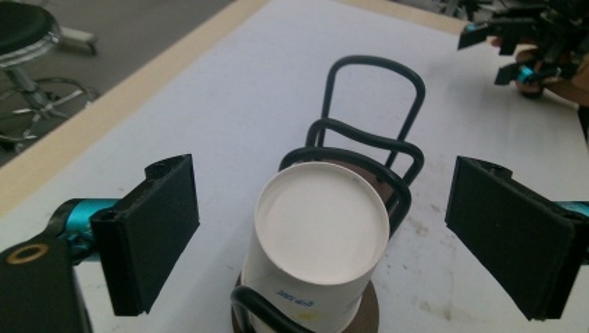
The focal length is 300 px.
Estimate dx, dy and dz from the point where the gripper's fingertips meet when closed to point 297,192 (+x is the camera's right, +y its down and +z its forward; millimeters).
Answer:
(-8, 4, 18)

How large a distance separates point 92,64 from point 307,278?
5.514 ft

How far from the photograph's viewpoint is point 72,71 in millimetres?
1357

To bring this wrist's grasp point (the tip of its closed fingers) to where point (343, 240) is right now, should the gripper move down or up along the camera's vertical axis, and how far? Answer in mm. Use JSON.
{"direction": "down", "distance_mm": 22}

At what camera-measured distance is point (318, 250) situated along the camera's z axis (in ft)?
0.382

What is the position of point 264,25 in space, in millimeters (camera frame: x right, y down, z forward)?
(-49, -230, 490)

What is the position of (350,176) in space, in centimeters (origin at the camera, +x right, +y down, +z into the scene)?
(2.6, 0.5, 13.8)

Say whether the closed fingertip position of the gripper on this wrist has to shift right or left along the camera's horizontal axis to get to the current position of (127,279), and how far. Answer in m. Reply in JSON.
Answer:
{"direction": "left", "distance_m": 0.046}

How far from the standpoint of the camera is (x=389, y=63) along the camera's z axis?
208 millimetres

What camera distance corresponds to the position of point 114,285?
6.6cm

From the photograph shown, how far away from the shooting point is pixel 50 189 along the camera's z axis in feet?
0.896

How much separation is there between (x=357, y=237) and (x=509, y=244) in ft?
0.178

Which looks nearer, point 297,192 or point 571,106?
point 297,192

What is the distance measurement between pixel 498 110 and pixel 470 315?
0.287m

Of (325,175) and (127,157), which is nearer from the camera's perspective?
(325,175)

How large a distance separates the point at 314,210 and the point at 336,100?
0.280 meters

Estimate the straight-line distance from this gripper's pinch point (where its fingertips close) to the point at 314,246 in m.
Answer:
0.024

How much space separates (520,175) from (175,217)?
373mm

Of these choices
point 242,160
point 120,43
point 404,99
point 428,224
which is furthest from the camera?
point 120,43

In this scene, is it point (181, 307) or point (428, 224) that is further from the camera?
point (428, 224)

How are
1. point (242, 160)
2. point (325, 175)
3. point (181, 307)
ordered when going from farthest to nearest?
point (242, 160) > point (181, 307) > point (325, 175)

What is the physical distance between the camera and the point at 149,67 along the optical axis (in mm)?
427

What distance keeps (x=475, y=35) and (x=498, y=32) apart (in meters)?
0.024

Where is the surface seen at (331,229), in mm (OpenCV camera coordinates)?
(15, 26, 122)

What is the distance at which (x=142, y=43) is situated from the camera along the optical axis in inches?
60.29

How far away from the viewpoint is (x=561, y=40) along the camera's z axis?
0.326 meters

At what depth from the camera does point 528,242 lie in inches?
2.76
